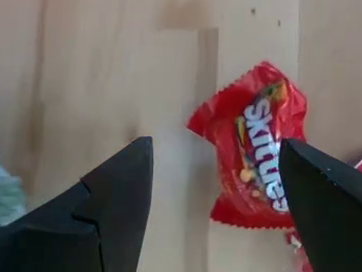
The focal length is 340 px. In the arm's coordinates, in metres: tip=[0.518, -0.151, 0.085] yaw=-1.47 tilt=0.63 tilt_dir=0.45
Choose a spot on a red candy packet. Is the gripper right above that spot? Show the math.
Red candy packet: at (256, 159)
Spot straight below the gripper: (243, 163)
Gap right in the picture ~ 0.006 m
Gap up in the picture ~ 0.001 m
Picture right, in the arm's axes = (cos(yaw), sin(yaw)) = (cos(-1.47), sin(-1.47)) = (0.101, -0.995)
Picture up, in the arm's axes = (-sin(yaw), cos(yaw)) = (0.995, 0.101)
Move = gap right * picture right + gap up * picture up = 0.006 * (0.101, -0.995) + 0.001 * (0.995, 0.101) = (0.002, -0.006) m
Target = tip + move = (0.518, -0.151) + (0.002, -0.006) = (0.520, -0.157) m
Length of the move = sqrt(0.002**2 + (-0.006)**2) = 0.006 m
Lined up (within 0.02 m)? 0.006 < 0.02, so yes
